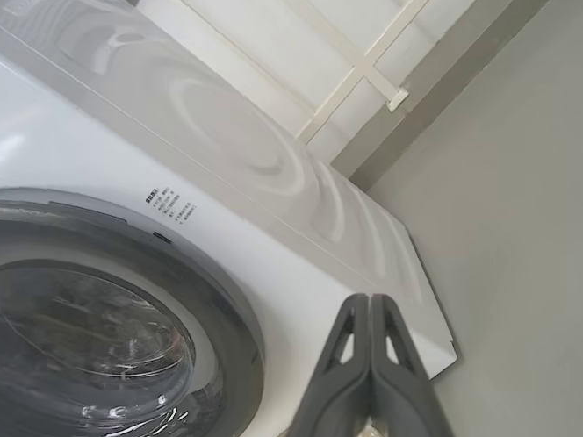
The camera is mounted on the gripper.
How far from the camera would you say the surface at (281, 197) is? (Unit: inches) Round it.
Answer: 22
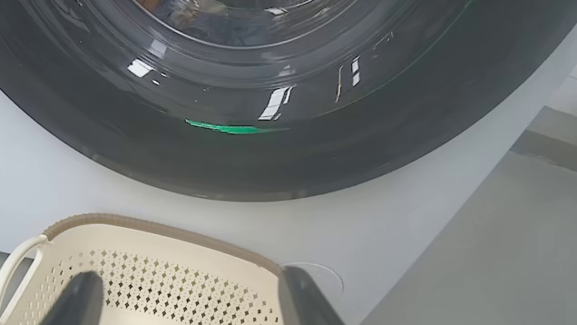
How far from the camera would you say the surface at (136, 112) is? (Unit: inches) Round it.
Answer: 14
